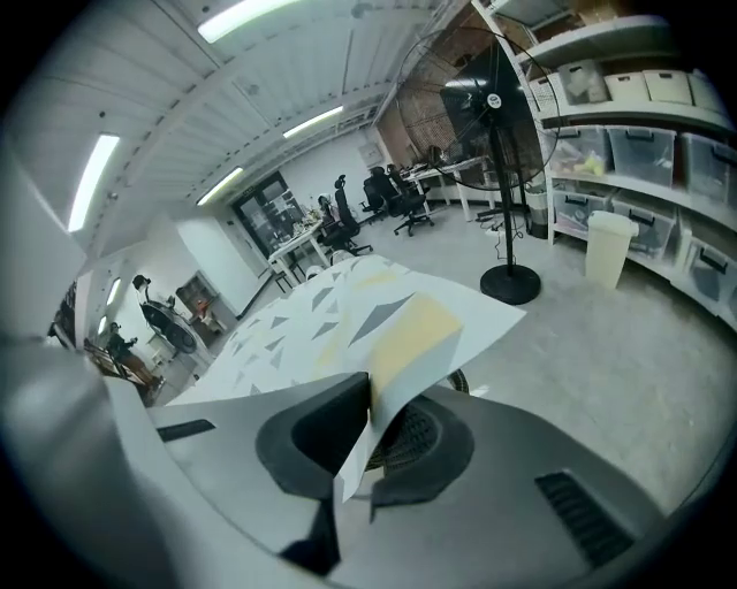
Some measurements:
closer one? the surface at column 470, row 193 / the surface at column 507, row 379 -> The surface at column 507, row 379
So how far away from us is the surface at column 378, row 244 in this picture? -> 3.04 metres
Give the depth of the surface at column 480, row 262 relative to the camera. -> 1.42 metres
